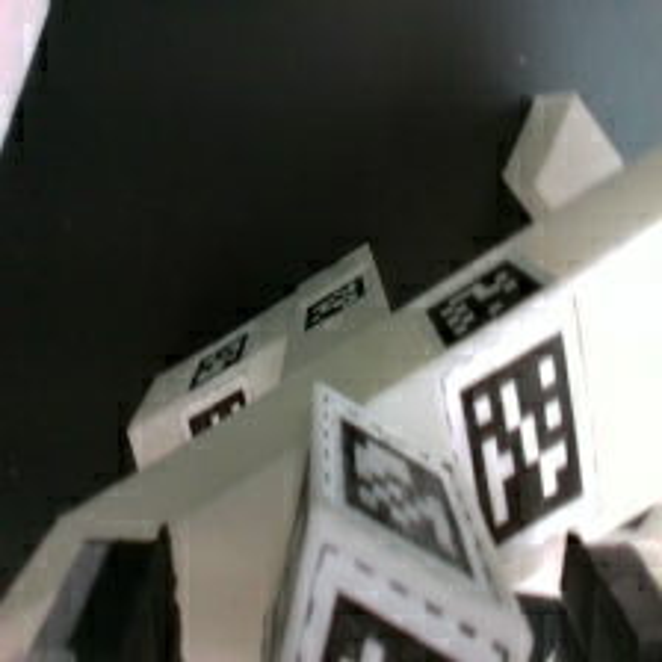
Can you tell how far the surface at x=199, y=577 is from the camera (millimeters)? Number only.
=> 92
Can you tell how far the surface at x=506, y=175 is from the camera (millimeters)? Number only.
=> 175
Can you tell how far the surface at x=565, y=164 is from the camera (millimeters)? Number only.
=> 149
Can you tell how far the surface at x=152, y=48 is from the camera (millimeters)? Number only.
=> 172
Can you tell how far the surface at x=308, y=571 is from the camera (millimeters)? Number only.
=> 63
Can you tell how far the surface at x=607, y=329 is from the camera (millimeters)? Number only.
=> 97
